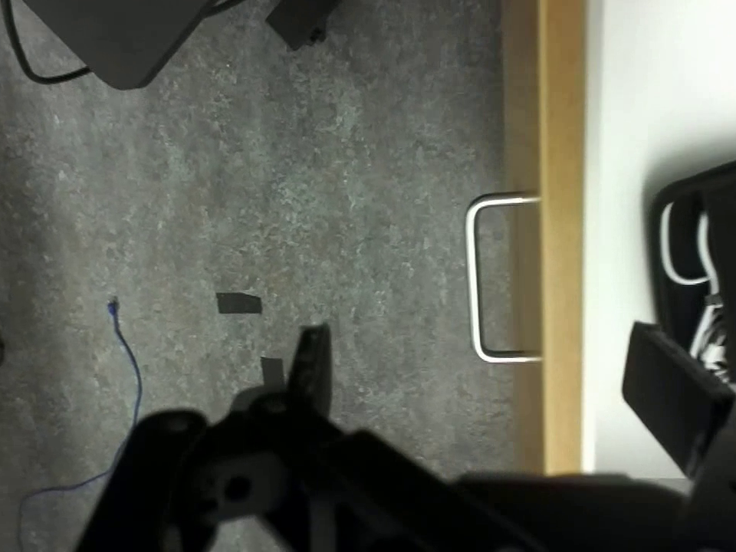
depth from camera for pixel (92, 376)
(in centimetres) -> 135 cm, roughly.
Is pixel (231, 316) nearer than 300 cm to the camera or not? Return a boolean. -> True
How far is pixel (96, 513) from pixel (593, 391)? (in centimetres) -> roughly 25 cm
